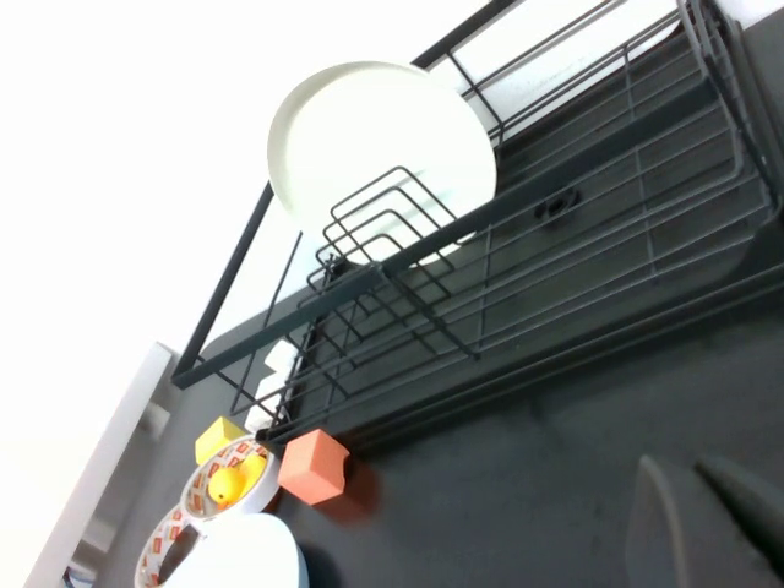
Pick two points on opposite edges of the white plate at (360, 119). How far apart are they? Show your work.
Physical size: about 17.7 cm
Edges: (284, 203), (465, 102)
Size in pixels = sqrt((465 - 284)^2 + (203 - 102)^2) = 207 px
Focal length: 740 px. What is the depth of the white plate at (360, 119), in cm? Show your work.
Depth = focal length * physical size / size in pixels = 740 * 17.7 / 207 = 63.3 cm
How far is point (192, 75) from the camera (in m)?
0.701
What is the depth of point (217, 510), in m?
0.614
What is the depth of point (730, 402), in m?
0.372
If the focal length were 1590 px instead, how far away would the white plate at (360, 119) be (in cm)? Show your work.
Depth = focal length * physical size / size in pixels = 1590 * 17.7 / 207 = 136.0 cm
